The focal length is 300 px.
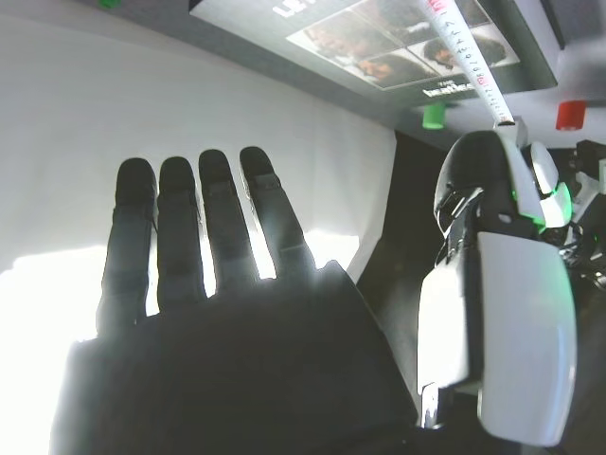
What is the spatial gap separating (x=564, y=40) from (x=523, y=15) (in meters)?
0.103

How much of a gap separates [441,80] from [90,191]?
0.323 meters

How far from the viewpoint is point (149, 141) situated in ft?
0.945

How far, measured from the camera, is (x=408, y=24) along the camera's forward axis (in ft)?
0.585

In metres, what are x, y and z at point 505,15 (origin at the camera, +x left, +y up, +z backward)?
(-0.112, 0.127, -0.159)

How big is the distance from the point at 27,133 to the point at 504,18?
0.346 meters

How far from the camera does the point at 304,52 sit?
0.720ft

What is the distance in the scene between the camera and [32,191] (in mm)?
246

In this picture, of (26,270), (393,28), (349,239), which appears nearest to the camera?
(393,28)

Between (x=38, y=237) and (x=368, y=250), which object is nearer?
(x=38, y=237)

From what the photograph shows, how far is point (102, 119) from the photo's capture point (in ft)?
0.854

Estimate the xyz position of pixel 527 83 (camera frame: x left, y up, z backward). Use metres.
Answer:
(-0.176, 0.126, -0.227)

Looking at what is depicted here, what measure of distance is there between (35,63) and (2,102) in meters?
0.040

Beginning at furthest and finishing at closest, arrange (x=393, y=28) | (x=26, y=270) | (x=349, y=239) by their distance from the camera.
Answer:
(x=349, y=239)
(x=26, y=270)
(x=393, y=28)

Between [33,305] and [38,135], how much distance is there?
15.1 cm

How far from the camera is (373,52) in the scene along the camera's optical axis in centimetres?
21.1

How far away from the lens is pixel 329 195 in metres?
0.436

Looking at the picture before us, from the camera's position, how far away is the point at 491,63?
0.209 metres

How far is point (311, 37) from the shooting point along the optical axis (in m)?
0.201

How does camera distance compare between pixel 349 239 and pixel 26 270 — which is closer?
pixel 26 270

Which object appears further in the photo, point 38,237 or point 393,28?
point 38,237

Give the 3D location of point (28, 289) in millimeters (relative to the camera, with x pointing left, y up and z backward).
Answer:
(246, -41, -258)

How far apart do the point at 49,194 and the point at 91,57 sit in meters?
0.122
